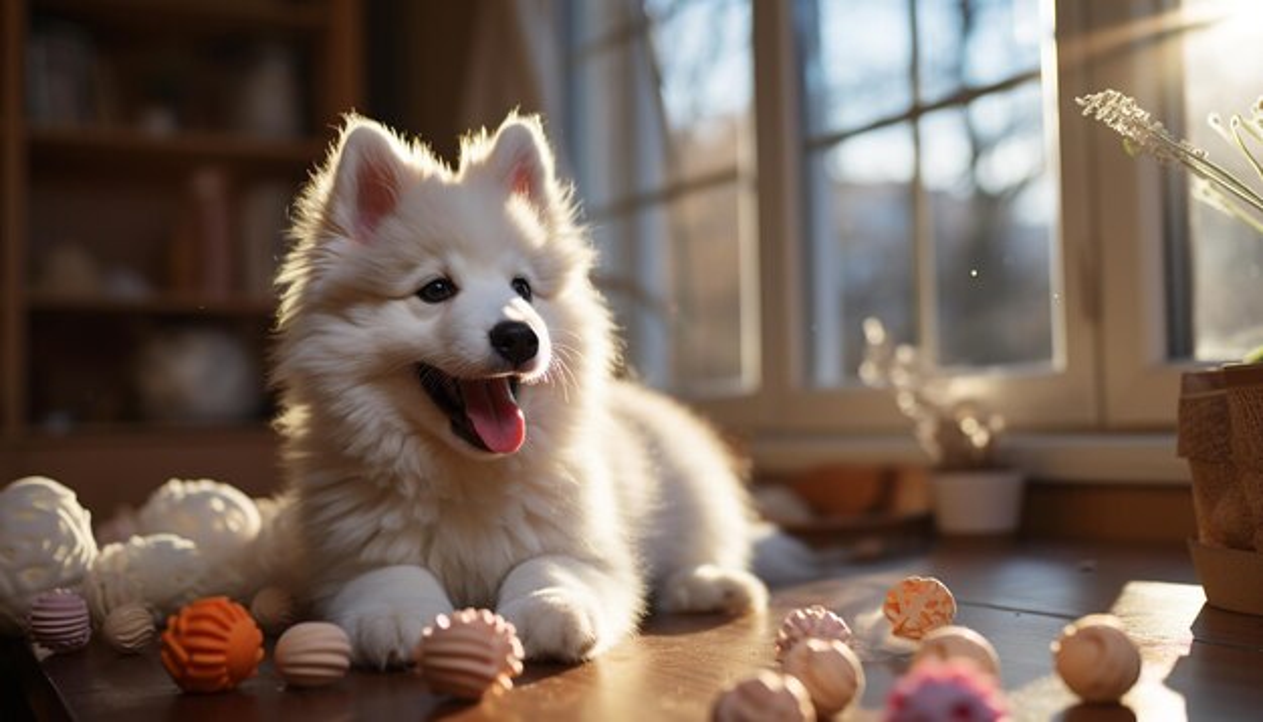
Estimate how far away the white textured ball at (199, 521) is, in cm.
141.7
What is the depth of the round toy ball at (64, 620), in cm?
114.1
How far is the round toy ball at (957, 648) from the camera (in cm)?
83.7
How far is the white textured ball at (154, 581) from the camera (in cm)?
126.0
